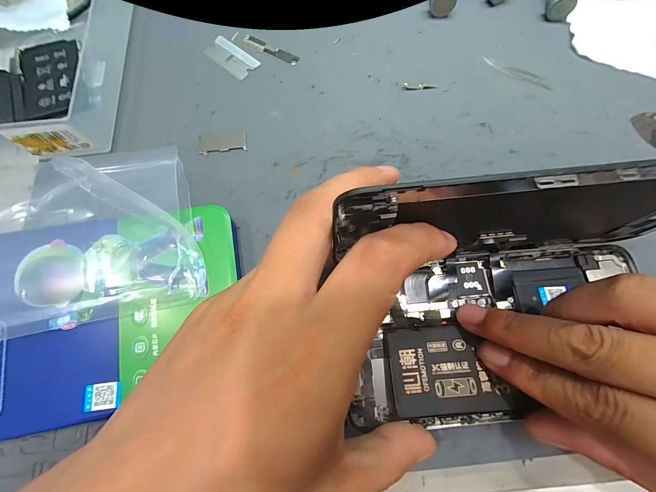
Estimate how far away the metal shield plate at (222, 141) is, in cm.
18.1
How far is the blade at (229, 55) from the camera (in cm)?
20.2
